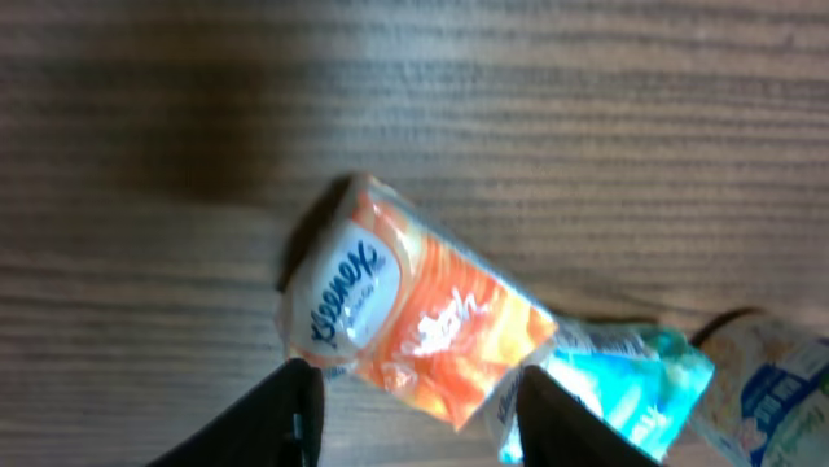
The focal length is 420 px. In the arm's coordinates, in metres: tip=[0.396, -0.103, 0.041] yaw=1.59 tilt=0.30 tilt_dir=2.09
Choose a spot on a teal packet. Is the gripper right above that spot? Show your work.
Teal packet: at (628, 367)
Spot straight below the gripper: (394, 338)
Error right in the image: about 0.081 m
Error up in the image: about -0.024 m
Image right, in the arm's axes = (cos(yaw), sin(yaw)) = (cos(1.59), sin(1.59)) = (-0.019, 1.000)
Image up, in the arm's axes = (-sin(yaw), cos(yaw)) = (-1.000, -0.019)
Move = error right * image right + error up * image up = 0.081 * (-0.019, 1.000) + (-0.024) * (-1.000, -0.019) = (0.022, 0.081) m
Goal = tip + move = (0.396, -0.103) + (0.022, 0.081) = (0.418, -0.022) m
Distance to move = sqrt(0.022^2 + 0.081^2) = 0.084 m
Lined up (within 0.02 m)? 0.084 >= 0.02, so no
